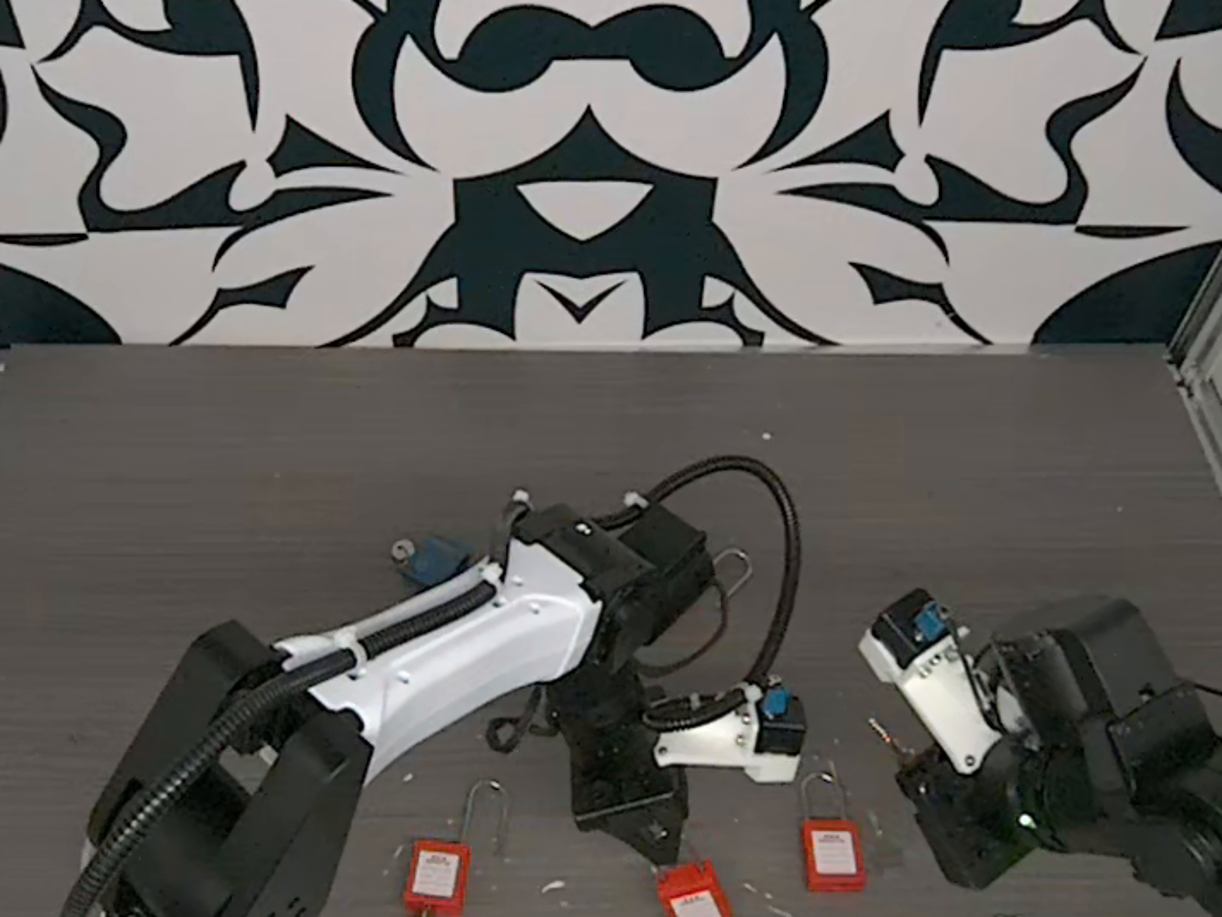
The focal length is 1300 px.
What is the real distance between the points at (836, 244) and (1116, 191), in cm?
24.7
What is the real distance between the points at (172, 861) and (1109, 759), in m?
0.403
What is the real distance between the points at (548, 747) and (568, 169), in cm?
55.4
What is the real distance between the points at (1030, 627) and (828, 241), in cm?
67.8
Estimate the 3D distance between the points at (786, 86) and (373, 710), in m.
0.742
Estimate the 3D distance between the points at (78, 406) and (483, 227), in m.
0.418
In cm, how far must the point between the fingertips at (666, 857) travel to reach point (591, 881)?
8.1
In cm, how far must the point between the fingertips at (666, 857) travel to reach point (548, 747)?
13.3
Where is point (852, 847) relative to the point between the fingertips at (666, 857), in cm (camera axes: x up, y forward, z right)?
-0.7, 4.9, 13.5
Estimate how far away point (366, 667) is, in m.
0.565
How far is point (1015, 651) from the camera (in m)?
0.605
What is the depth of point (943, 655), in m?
0.684
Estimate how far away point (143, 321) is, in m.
1.263
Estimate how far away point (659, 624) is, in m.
0.779
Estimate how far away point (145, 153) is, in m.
1.129
